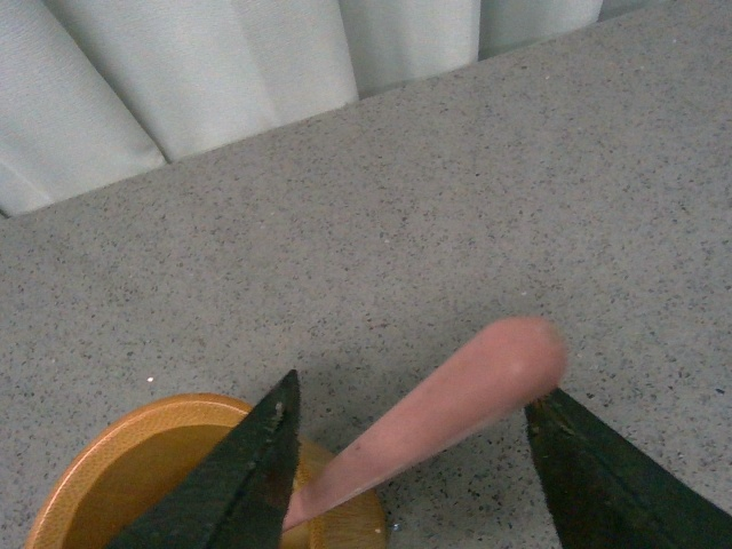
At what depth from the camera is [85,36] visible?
0.937 feet

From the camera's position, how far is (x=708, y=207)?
0.270m

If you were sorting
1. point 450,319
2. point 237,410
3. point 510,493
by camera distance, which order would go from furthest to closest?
point 450,319 > point 510,493 > point 237,410

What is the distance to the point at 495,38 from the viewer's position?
1.325ft

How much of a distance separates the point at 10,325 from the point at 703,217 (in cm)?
44.5

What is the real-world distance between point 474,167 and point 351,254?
105 millimetres

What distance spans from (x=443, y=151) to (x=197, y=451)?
0.825 ft

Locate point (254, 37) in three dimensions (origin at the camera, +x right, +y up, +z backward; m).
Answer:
(-0.073, 0.159, -0.297)

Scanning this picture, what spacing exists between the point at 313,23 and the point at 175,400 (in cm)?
27.2

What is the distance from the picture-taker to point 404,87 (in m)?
0.358

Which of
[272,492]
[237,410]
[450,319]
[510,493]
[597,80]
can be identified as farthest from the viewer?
[597,80]

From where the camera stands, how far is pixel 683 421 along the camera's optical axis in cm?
21.8

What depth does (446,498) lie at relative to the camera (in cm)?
21.7

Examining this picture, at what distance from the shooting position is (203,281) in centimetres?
29.6

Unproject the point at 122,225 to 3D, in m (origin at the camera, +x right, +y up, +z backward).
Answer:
(-0.178, 0.040, -0.331)

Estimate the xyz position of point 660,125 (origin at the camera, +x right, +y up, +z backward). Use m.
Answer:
(0.199, 0.105, -0.305)

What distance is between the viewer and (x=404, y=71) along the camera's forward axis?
377 millimetres

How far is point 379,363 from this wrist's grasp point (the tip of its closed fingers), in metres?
0.155

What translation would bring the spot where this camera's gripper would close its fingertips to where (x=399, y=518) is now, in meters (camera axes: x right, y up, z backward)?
(0.008, -0.091, -0.115)

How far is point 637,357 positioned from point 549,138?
159 mm

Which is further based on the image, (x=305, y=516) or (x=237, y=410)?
(x=237, y=410)

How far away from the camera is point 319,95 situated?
0.349 m

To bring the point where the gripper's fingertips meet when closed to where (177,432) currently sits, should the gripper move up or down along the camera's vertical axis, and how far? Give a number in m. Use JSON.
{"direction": "down", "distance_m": 0.023}

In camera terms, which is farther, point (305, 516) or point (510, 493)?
point (510, 493)

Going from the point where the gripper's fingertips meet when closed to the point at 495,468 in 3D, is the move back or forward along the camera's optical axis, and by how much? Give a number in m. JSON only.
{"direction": "forward", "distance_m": 0.120}

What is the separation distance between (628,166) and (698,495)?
27.9 centimetres

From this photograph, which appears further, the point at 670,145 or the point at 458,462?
the point at 670,145
